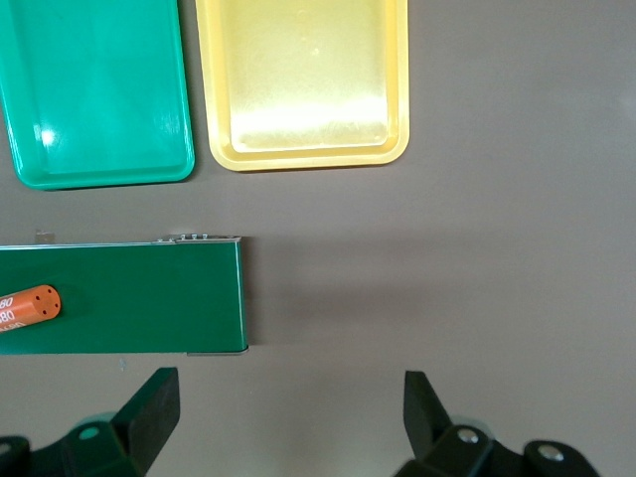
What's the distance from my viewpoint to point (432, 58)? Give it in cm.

50.6

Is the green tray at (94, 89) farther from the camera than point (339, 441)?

nope

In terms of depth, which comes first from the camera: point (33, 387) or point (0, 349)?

point (0, 349)

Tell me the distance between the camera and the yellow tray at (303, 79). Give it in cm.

51.7

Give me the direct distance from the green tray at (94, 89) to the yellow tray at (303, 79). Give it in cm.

29.0

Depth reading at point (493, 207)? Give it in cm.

53.8

